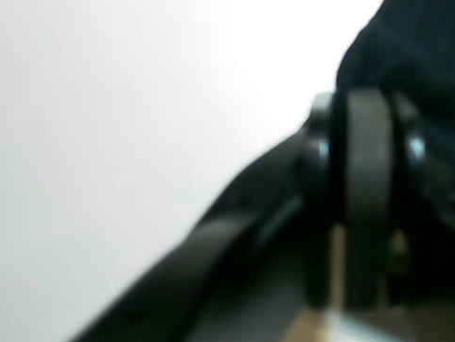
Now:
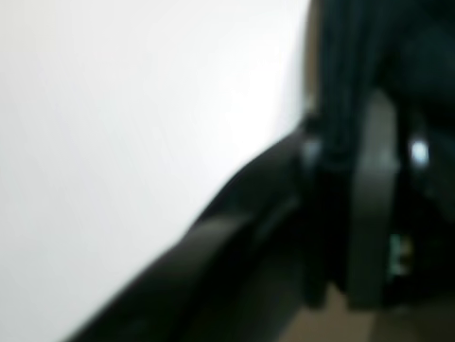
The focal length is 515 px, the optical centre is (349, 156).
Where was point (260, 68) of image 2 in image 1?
out of view
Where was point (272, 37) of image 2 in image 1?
out of view
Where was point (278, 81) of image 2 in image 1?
out of view
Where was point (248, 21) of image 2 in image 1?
out of view
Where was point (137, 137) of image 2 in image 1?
out of view
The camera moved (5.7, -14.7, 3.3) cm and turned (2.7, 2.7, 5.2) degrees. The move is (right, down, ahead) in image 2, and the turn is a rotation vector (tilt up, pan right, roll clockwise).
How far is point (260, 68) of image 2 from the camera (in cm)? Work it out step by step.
Same point in image 1: out of view, so can't triangulate
Depth ≈ 18.3 cm
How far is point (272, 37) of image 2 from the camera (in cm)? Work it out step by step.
Same point in image 1: out of view, so can't triangulate
Depth ≈ 18.7 cm
